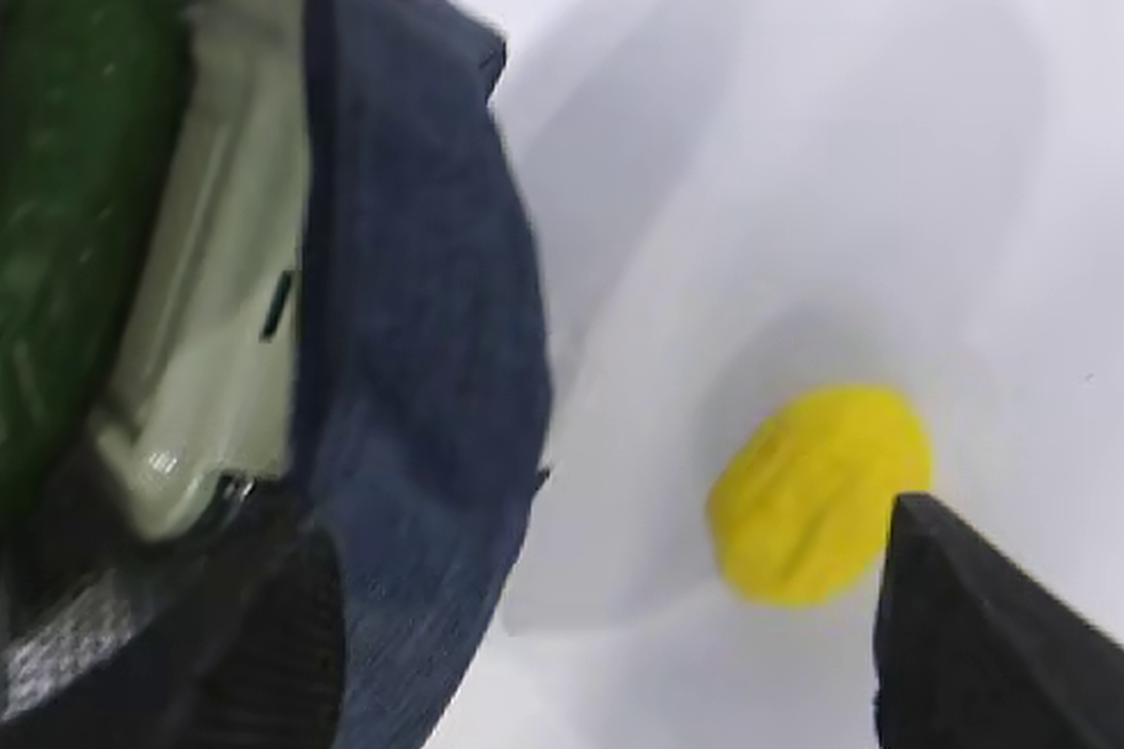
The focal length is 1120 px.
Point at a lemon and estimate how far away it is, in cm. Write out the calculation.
Location: (818, 495)
Edges: (735, 592), (900, 393)
Size in pixels = sqrt((900 - 735)**2 + (592 - 393)**2) = 259 px
Physical size ~ 7.8 cm
Distance from the camera = focal length * physical size / size in pixels = 1120 * 7.8 / 259 = 33.7 cm
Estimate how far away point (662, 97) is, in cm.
39.0
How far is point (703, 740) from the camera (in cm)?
33.7
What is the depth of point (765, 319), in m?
0.36
